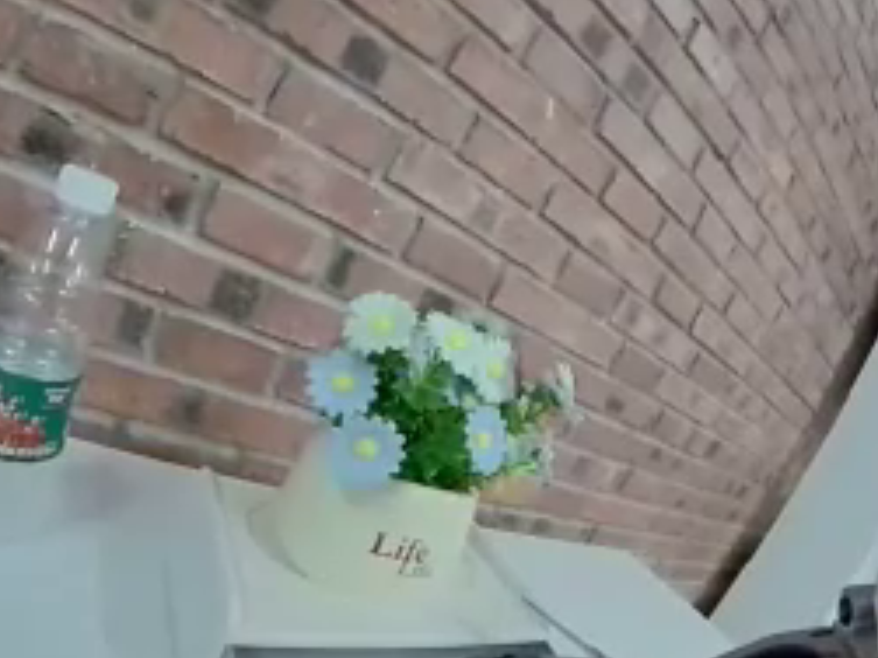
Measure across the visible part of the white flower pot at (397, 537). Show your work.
Actual size ≈ 12.2 cm
Opposite edges: (282, 489), (458, 566)
Size in pixels = √((458 - 282)² + (566 - 489)²) = 192 px
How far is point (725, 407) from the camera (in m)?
0.976
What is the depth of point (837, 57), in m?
0.746
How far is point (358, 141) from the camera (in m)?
0.442
